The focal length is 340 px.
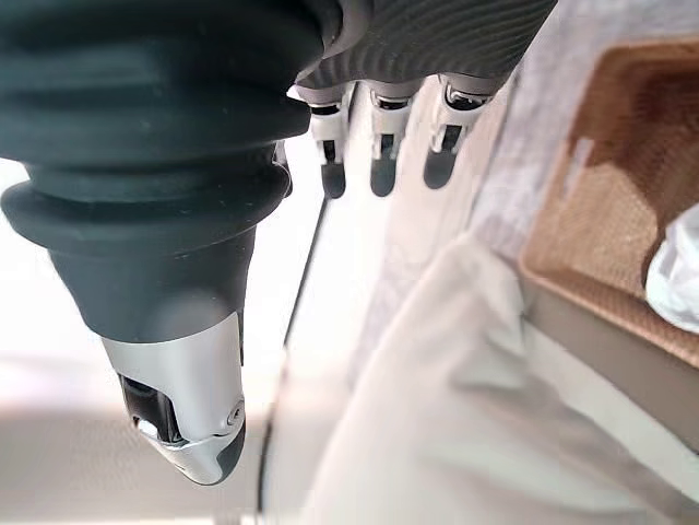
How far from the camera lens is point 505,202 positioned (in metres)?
0.79

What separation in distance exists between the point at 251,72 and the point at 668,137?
53.4 cm

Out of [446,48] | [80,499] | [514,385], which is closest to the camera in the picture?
[446,48]

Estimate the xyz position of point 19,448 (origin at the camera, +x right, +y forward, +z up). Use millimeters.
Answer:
(-1377, 1496, -740)

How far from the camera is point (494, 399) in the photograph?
323 millimetres

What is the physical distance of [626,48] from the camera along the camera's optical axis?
0.37 metres

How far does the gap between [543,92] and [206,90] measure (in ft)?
3.06

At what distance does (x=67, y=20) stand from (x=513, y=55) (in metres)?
0.10

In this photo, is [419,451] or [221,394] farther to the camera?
[419,451]

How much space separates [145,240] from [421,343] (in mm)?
392

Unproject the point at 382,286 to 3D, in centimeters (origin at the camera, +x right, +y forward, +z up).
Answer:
(16.8, 116.0, -2.0)

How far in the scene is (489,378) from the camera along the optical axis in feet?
1.12

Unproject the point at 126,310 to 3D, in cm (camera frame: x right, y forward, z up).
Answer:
(-3.7, 6.2, -0.5)

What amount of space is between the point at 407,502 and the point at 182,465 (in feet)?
0.92

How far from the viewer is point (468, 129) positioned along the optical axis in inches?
5.42

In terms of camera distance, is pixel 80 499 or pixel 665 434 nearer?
pixel 665 434

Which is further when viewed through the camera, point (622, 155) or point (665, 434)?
point (622, 155)

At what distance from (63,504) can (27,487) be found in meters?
0.17

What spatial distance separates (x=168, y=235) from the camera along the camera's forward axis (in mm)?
53

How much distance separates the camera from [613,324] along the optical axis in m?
0.36

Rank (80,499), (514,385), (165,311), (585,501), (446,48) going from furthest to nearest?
(80,499), (514,385), (585,501), (446,48), (165,311)

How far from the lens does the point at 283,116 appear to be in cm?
6.4

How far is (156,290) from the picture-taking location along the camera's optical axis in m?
0.06
